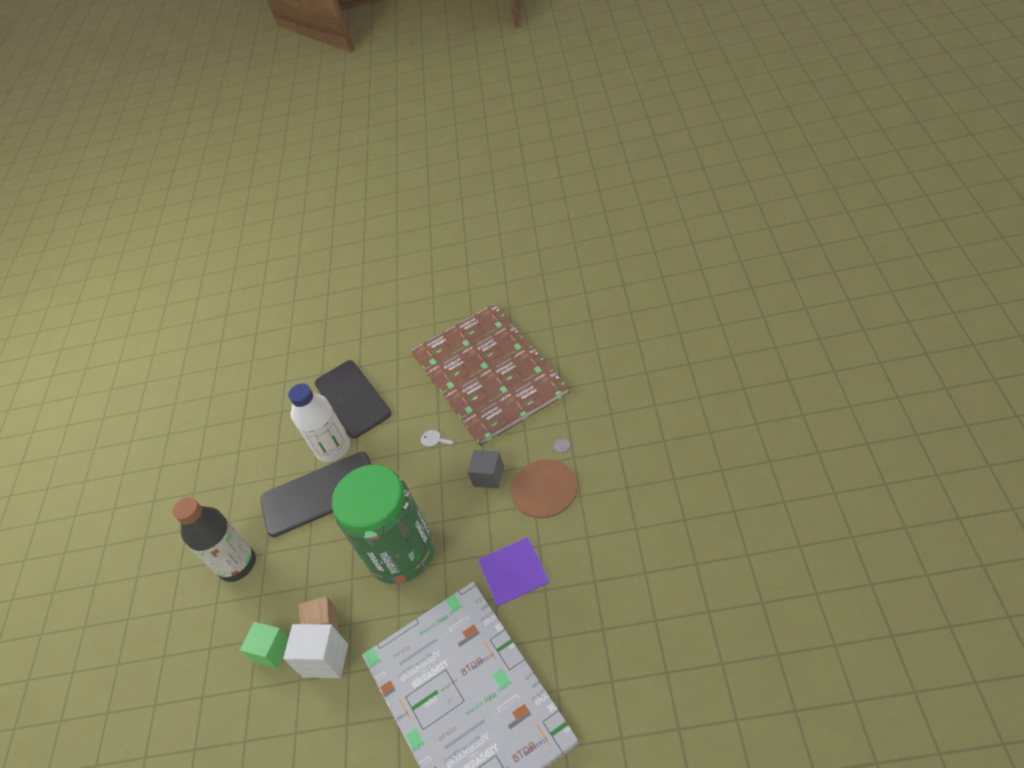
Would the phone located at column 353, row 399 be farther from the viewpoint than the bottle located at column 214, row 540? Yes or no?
Yes

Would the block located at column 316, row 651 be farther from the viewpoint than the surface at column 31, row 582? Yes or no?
No

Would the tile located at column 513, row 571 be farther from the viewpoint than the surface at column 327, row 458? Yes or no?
No

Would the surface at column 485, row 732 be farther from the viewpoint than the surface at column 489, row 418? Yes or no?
No

